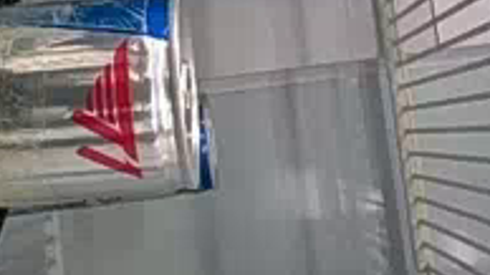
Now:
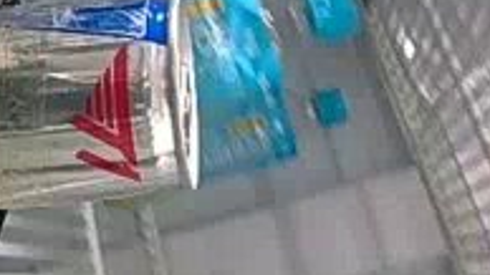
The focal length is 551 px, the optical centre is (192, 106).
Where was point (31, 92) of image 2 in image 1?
moved
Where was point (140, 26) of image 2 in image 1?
moved
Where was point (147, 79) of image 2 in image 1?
moved
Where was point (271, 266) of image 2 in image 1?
hidden
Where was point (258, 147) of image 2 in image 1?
out of view
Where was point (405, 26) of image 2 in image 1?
out of view
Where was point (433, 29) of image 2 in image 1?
out of view
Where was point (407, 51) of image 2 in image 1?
out of view
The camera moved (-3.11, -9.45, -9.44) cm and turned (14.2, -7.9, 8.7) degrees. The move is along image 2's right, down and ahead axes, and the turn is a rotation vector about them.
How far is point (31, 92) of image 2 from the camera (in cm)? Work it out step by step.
In image 1: it moved, so can't triangulate
Estimated depth ≈ 12.8 cm
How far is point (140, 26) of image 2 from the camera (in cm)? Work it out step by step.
In image 1: it moved, so can't triangulate
Estimated depth ≈ 13.5 cm
